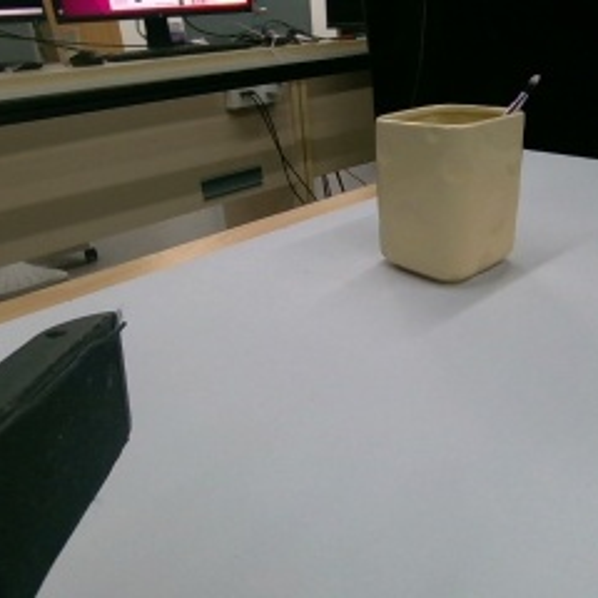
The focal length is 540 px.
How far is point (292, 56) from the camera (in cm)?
143.7
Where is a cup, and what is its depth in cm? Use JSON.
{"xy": [447, 190], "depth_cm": 34.4}
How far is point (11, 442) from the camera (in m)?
0.062
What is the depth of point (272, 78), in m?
1.296
